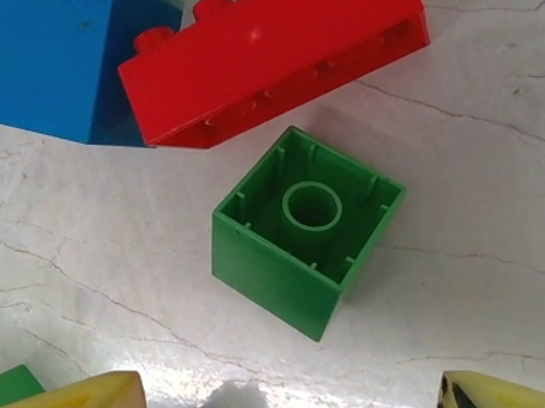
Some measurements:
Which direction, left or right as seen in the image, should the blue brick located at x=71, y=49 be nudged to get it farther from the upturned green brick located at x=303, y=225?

left

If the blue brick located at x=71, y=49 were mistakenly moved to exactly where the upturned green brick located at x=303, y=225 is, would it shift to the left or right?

right

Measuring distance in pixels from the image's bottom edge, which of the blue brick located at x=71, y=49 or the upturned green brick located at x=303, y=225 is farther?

the blue brick

